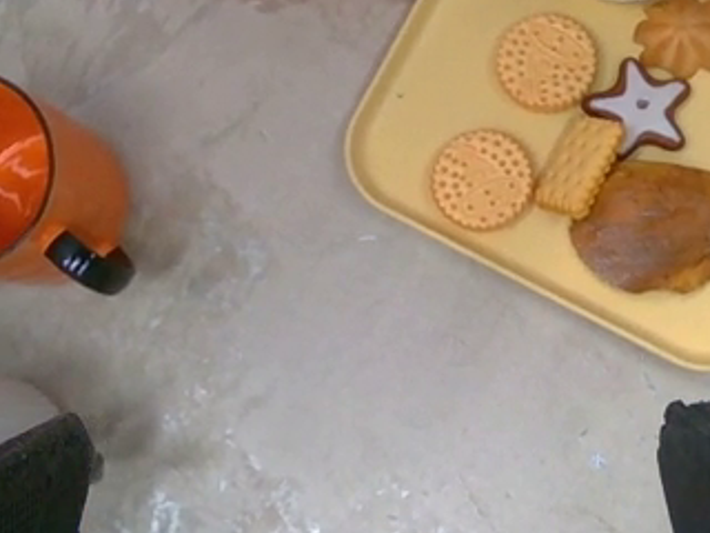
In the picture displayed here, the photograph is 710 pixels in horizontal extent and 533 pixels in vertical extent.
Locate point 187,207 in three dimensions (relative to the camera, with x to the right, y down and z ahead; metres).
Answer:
(-0.082, -0.029, 0.485)

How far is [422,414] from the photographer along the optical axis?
1.480ft

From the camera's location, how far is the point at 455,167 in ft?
1.478

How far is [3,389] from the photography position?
445 millimetres

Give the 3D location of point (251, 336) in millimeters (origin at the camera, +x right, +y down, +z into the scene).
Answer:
(-49, 34, 471)

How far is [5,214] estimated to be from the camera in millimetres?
493

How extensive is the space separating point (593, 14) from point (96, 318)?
0.287 m

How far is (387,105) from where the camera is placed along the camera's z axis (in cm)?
47.0

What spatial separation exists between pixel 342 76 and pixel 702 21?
176mm

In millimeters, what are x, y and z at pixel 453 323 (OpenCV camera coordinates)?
(48, 27, 454)

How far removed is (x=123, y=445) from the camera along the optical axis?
0.476m

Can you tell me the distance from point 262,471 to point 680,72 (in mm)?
275

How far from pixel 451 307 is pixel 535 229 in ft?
0.179

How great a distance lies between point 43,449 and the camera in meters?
0.132

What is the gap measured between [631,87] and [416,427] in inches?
7.46

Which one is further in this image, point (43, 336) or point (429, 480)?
point (43, 336)

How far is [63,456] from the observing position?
139 millimetres

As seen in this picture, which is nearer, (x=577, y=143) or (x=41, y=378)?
(x=577, y=143)

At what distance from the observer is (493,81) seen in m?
0.461

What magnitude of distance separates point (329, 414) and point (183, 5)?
0.728ft
